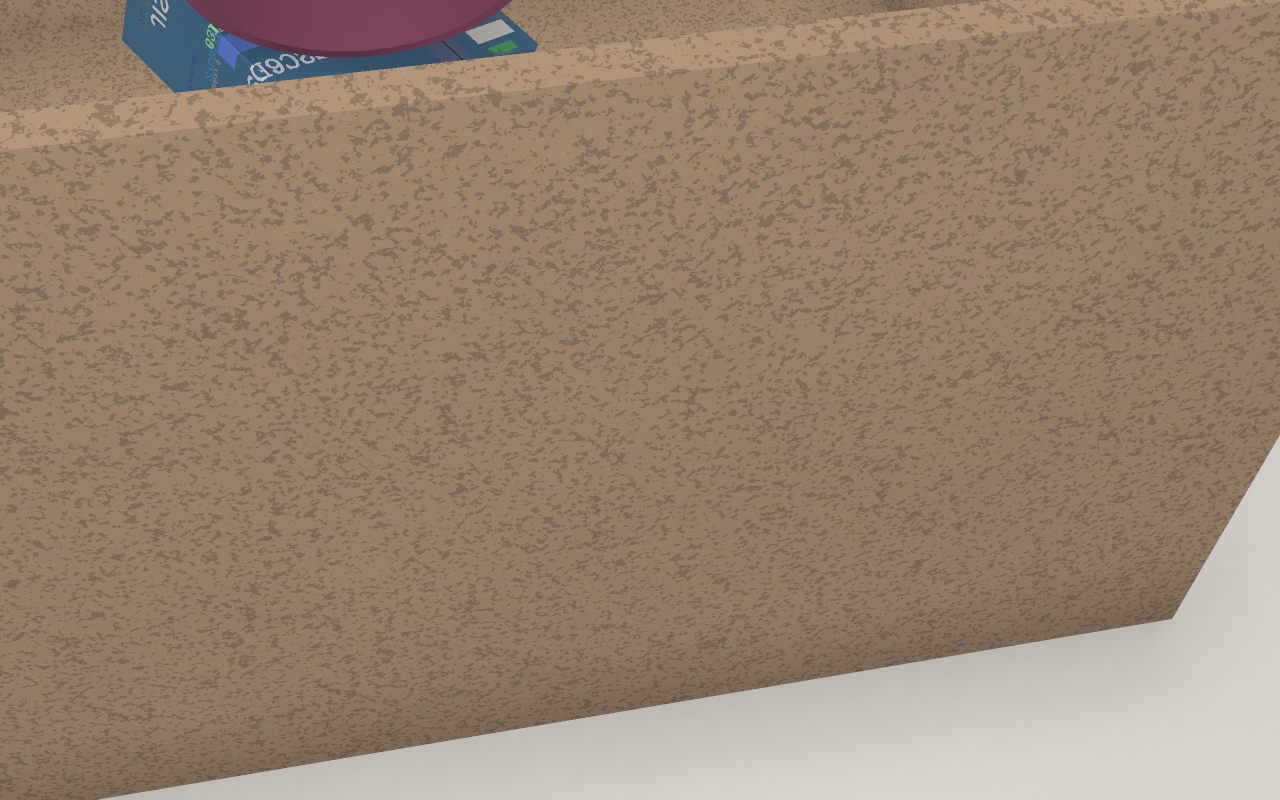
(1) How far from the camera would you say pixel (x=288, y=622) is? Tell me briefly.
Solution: Somewhere near 0.357 m.
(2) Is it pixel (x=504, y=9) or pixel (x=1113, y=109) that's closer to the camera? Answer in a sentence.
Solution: Pixel (x=1113, y=109) is closer to the camera.
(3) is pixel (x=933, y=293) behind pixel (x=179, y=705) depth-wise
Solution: Nope.
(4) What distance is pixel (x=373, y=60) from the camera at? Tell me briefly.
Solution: Around 0.431 m.
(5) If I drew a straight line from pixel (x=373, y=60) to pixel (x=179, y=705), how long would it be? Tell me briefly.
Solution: Straight line: 0.174 m.
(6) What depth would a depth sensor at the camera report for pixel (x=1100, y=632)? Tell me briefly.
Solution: Roughly 0.442 m from the viewpoint.
